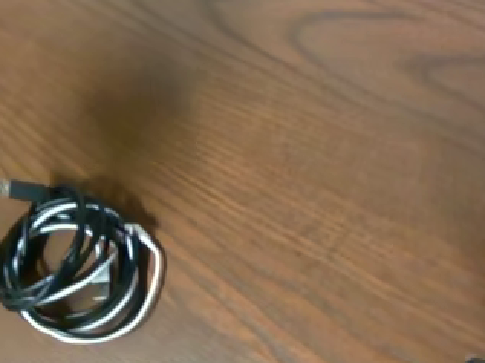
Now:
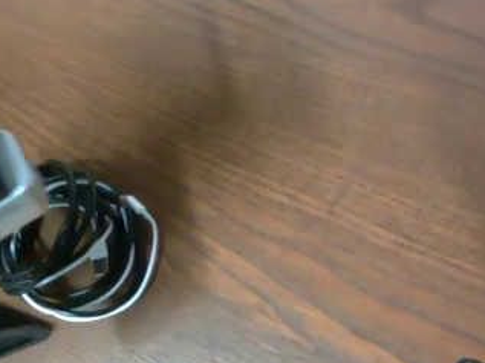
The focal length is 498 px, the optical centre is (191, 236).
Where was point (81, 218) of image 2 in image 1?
[87, 241]
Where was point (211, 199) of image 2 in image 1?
[215, 235]
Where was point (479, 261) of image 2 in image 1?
[468, 317]
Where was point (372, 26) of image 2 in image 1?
[381, 85]
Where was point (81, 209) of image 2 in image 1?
[88, 232]
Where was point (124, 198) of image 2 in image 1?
[131, 226]
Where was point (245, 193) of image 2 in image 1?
[248, 232]
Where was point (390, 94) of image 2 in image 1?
[394, 150]
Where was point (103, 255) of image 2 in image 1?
[105, 279]
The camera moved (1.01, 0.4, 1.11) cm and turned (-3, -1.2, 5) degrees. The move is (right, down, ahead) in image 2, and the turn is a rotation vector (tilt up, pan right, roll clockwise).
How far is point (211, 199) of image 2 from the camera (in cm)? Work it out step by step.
Same point in image 1: (215, 235)
Lens distortion: small
Corrected for the turn = (215, 235) rotated by (3, 1.2, -5) degrees = (224, 206)
Disparity in x = 224 - 211 = 13 px
Pixels from centre = 224 - 191 = 33 px
Depth = (focal length · move right - pixels from centre · move ahead) / disparity = (498 · 1.01 - 33 · 1.11) / 13 = (502.98 - 36.63) / 13 = 466.35 / 13 = 35.9 cm
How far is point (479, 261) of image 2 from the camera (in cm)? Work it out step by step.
Same point in image 1: (468, 317)
Lens distortion: small
Corrected for the turn = (468, 317) rotated by (3, 1.2, -5) degrees = (485, 266)
Disparity in x = 485 - 479 = 6 px, too small to triangulate
Estimated depth ≈ 29.2 cm
